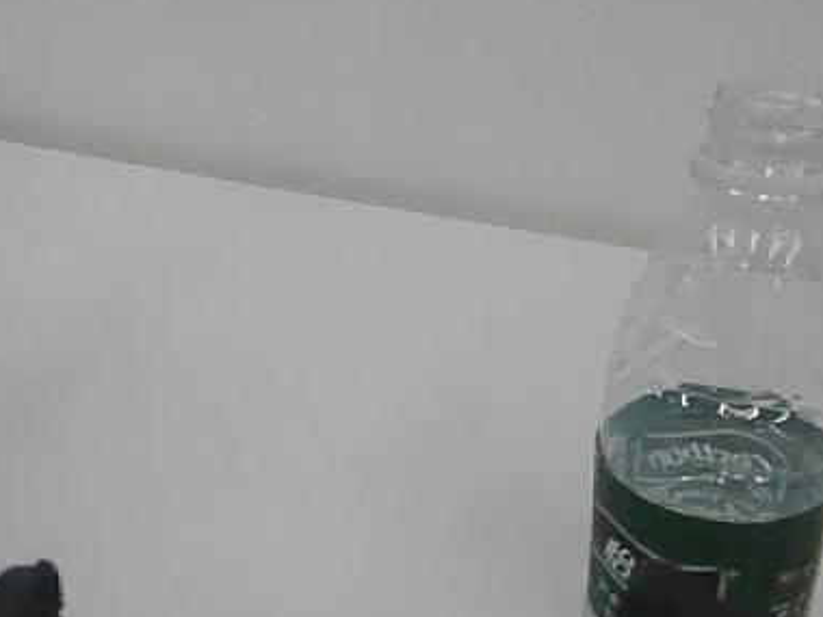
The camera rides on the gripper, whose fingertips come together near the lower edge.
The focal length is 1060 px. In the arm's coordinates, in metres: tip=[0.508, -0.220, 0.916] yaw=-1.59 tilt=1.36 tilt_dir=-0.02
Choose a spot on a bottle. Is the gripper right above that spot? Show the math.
Bottle: pixel (724, 462)
Going straight down, the gripper lands: below the picture
Error right in the picture: about 0.093 m
Error up in the picture: about 0.101 m
Picture right, in the arm's axes = (cos(yaw), sin(yaw)) = (cos(-1.59), sin(-1.59)) = (-0.019, -1.000)
Picture up, in the arm's axes = (-sin(yaw), cos(yaw)) = (1.000, -0.019)
Move = error right * picture right + error up * picture up = 0.093 * (-0.019, -1.000) + 0.101 * (1.000, -0.019) = (0.099, -0.095) m
New position = tip + move = (0.508, -0.220) + (0.099, -0.095) = (0.607, -0.315) m
Distance to move = sqrt(0.099^2 + (-0.095)^2) = 0.137 m
Lined up (within 0.02 m)? 0.137 >= 0.02, so no
